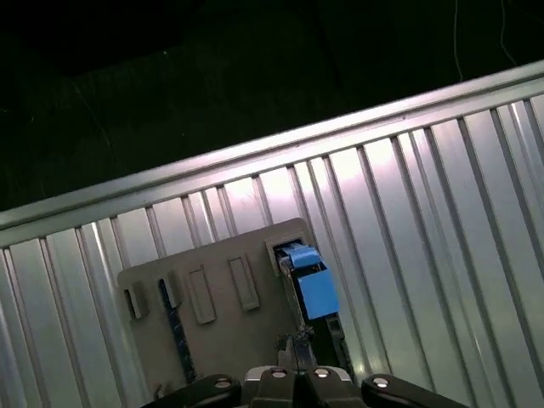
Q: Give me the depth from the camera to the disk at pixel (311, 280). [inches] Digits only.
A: 8.0
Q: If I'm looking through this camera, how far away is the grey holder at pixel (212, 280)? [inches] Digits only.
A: 13.7
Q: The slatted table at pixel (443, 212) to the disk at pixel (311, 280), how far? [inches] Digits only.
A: 9.3
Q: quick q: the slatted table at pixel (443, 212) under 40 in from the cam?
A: Yes.
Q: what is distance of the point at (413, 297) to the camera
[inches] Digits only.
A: 14.3
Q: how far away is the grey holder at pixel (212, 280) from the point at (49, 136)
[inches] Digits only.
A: 44.0
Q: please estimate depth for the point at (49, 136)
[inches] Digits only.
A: 45.3
